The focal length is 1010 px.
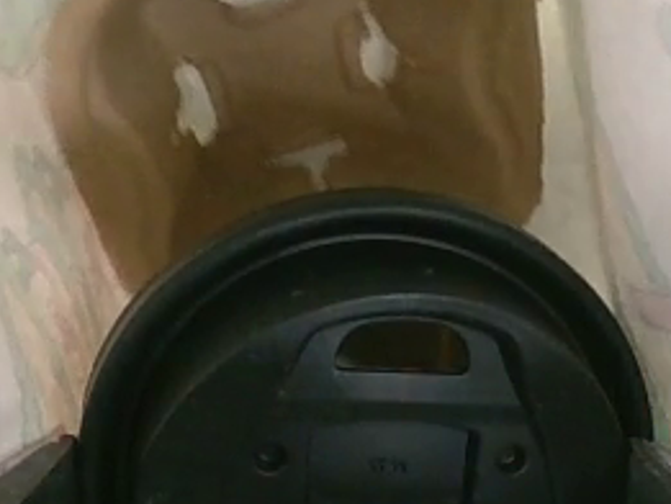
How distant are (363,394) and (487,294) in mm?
21

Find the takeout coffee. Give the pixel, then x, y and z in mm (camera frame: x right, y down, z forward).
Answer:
(363,471), at (4, 30, 134)

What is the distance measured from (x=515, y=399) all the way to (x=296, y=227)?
38 millimetres

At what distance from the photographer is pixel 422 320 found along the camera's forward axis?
0.131 meters

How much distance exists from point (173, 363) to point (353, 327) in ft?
0.084

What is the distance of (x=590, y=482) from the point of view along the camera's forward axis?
137 millimetres

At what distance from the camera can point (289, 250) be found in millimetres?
141

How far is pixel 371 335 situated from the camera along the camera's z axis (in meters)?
0.133

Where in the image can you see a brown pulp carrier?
[309, 34]

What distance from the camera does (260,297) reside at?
0.441ft

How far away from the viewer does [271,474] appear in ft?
0.433

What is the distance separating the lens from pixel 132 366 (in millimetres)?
139

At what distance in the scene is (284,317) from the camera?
0.129 meters

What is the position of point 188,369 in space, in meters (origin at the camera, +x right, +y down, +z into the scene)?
(-0.020, 0.015, 0.131)

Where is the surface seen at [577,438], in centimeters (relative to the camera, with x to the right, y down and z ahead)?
(3.4, 2.6, 13.6)
